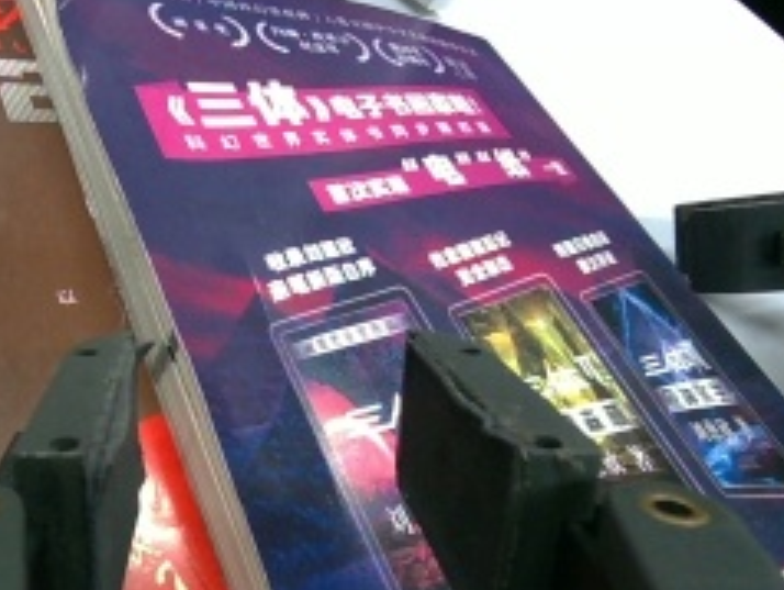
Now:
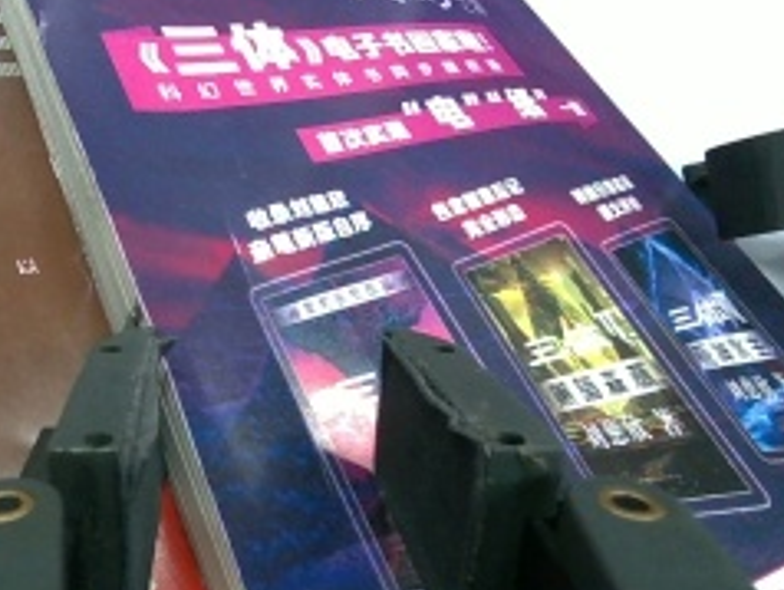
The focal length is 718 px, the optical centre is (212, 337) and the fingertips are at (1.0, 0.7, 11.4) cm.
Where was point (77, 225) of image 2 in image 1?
[111, 261]
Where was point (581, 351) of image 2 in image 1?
[563, 391]
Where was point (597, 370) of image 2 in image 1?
[577, 409]
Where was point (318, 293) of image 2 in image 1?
[330, 330]
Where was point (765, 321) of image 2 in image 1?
[727, 369]
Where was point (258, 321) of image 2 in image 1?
[277, 354]
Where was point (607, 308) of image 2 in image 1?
[586, 353]
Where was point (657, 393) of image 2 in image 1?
[630, 432]
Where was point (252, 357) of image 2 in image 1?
[273, 386]
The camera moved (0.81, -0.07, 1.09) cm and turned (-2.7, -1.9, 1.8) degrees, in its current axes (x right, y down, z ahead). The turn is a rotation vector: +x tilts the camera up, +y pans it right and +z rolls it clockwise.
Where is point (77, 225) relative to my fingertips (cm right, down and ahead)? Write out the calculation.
In image 1: (111, 261)
Lens distortion: small
With the camera's turn undone = (111, 261) rotated by (2.7, 1.9, -1.8) degrees = (132, 230)
Shift in x = 132 - 77 = 55 px
Pixels from centre = 132 - 212 = -80 px
Depth = (focal length · move right - pixels from centre · move ahead) / shift = (718 · 0.81 - (-80) · 1.09) / 55 = (581.58 - (-87.2)) / 55 = 668.78 / 55 = 12.2 cm
Right of the camera = (x - centre x) · depth / focal length = (77 - 212) · 12.2 / 718 = -2.3 cm
Down from the camera = (y - centre y) · depth / focal length = (225 - 337) · 12.2 / 718 = -1.9 cm
Offset = (right, down, depth) - fingertips = (-2.3, -1.9, 12.2) - (1.0, 0.7, 11.4) = (-3.3, -2.6, 0.8) cm
Between the fingers? no
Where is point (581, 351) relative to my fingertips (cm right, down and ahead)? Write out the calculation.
In image 1: (563, 391)
Lens distortion: small
With the camera's turn undone = (563, 391) rotated by (2.7, 1.9, -1.8) degrees = (593, 346)
Shift in x = 593 - 581 = 12 px
Pixels from centre = 593 - 212 = 381 px
Depth = (focal length · move right - pixels from centre · move ahead) / shift = (718 · 0.81 - 381 · 1.09) / 12 = (581.58 - 415.29) / 12 = 166.29 / 12 = 13.9 cm
Right of the camera = (x - centre x) · depth / focal length = (581 - 212) · 13.9 / 718 = 7.1 cm
Down from the camera = (y - centre y) · depth / focal length = (351 - 337) · 13.9 / 718 = 0.3 cm
Offset = (right, down, depth) - fingertips = (7.1, 0.3, 13.9) - (1.0, 0.7, 11.4) = (6.1, -0.4, 2.5) cm
Between the fingers? no
